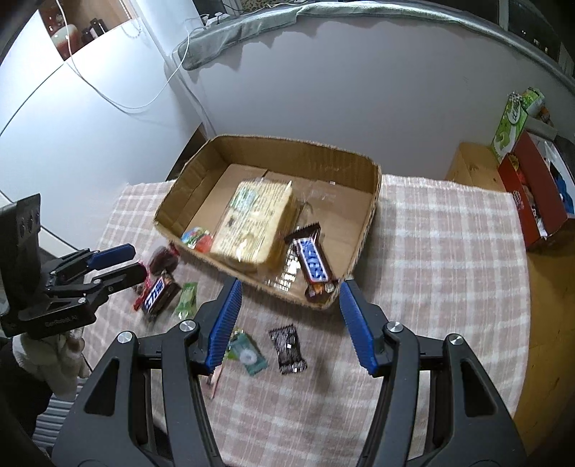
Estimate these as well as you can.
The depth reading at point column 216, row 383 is 7.8 inches.
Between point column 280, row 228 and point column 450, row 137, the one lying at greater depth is point column 450, row 137.
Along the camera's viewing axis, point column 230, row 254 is 9.3 inches out.
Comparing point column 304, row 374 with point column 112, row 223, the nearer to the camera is point column 304, row 374.
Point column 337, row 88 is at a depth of 21.5 inches.
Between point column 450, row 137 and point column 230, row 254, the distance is 30.7 inches.
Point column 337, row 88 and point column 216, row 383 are 28.3 inches apart.
